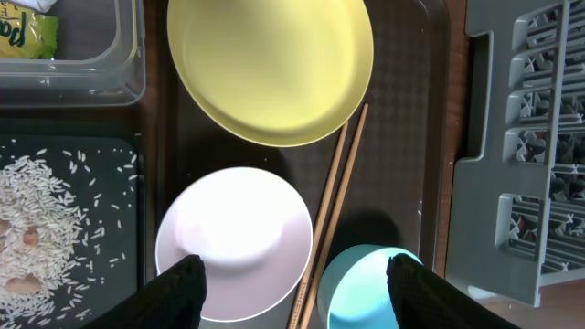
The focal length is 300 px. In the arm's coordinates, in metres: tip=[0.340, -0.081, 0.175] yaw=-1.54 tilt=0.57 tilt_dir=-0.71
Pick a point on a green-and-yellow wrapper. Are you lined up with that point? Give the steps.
Green-and-yellow wrapper: pixel (27, 26)
Going straight down, the gripper lands at: (215, 197)
Gap right in the image: about -0.120 m
Gap up in the image: about 0.118 m
Image right, in the arm's axes = (cos(yaw), sin(yaw)) = (cos(-1.54), sin(-1.54)) = (0.031, -1.000)
Image up, in the arm's axes = (-sin(yaw), cos(yaw)) = (1.000, 0.031)
Move = gap right * image right + gap up * image up = -0.120 * (0.031, -1.000) + 0.118 * (1.000, 0.031) = (0.114, 0.124) m
Target = tip + move = (0.340, -0.081) + (0.114, 0.124) = (0.454, 0.043) m
Length of the move = sqrt(0.114^2 + 0.124^2) = 0.168 m
Lined up (within 0.02 m)? 0.168 >= 0.02, so no
